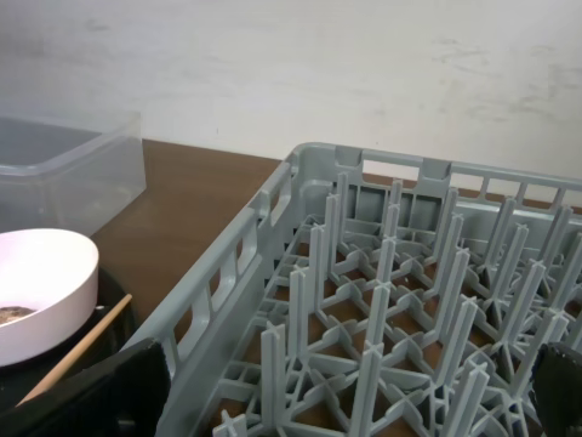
L/R of the white bowl at (32,267) w.r.t. gripper - Left.
the white bowl at (32,267) depth from viewpoint - 13 inches.
